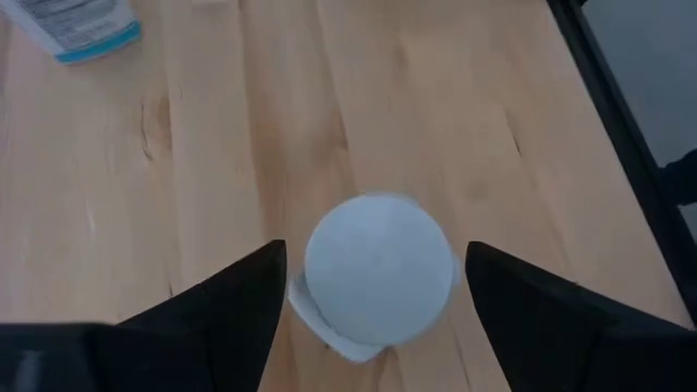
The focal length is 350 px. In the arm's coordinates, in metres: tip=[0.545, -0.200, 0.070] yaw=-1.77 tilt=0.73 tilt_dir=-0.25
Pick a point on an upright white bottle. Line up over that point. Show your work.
Upright white bottle: pixel (379, 271)
Spot straight below the gripper: (383, 260)
Offset right in the image ≈ -0.004 m
Offset up in the image ≈ -0.007 m
Image right, in the arm's axes = (cos(yaw), sin(yaw)) = (cos(-1.77), sin(-1.77)) = (-0.198, -0.980)
Image up, in the arm's axes = (-sin(yaw), cos(yaw)) = (0.980, -0.198)
Move = offset right * image right + offset up * image up = -0.004 * (-0.198, -0.980) + (-0.007) * (0.980, -0.198) = (-0.006, 0.005) m
Target = tip + move = (0.545, -0.200) + (-0.006, 0.005) = (0.539, -0.195) m
Distance to move = sqrt((-0.006)^2 + 0.005^2) = 0.008 m
Already lined up (within 0.02 m)? 0.008 < 0.02, so yes
